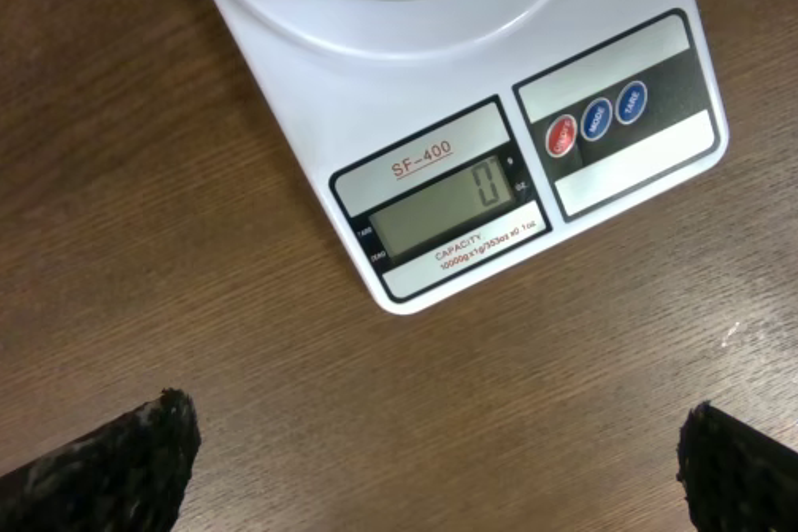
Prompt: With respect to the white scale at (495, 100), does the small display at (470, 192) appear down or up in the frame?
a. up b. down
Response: b. down

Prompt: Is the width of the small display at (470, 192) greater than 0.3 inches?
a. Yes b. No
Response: a. Yes

